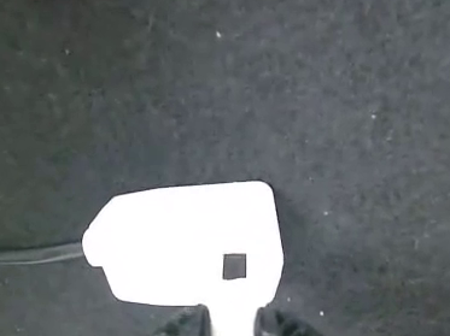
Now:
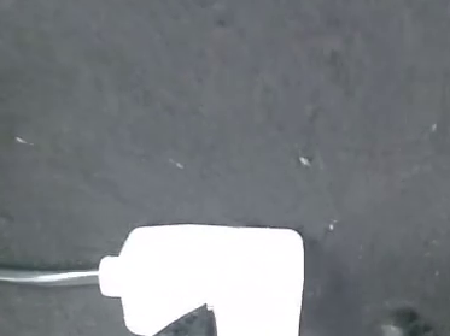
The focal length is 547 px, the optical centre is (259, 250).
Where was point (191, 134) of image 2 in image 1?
[407, 87]
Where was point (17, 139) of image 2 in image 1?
[217, 31]
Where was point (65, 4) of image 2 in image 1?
out of view
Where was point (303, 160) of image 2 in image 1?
out of view
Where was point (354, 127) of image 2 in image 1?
out of view
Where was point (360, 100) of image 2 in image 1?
out of view
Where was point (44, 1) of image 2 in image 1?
out of view
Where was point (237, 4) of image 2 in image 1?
out of view
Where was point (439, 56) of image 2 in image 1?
out of view
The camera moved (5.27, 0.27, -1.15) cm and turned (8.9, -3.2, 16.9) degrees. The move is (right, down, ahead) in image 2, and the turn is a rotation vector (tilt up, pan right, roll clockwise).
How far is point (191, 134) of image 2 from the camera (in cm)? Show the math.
In image 1: (407, 87)
Lens distortion: small
With the camera's turn undone = (407, 87) rotated by (-8.9, 3.2, -16.9) degrees = (393, 134)
Disparity in x = 393 - 191 = 202 px
Pixels from centre = 393 - 259 = 134 px
Depth = (focal length * move right - pixels from centre * move ahead) / disparity = (547 * 5.27 - 134 * (-1.15)) / 202 = (2882.69 - (-154.1)) / 202 = 3036.79 / 202 = 15.0 cm
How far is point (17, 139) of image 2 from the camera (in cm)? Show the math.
In image 1: (217, 31)
Lens distortion: small
With the camera's turn undone = (217, 31) rotated by (-8.9, 3.2, -16.9) degrees = (202, 140)
Disparity in x = 202 - 17 = 185 px
Pixels from centre = 202 - 259 = -57 px
Depth = (focal length * move right - pixels from centre * move ahead) / disparity = (547 * 5.27 - (-57) * (-1.15)) / 185 = (2882.69 - 65.55) / 185 = 2817.14 / 185 = 15.2 cm
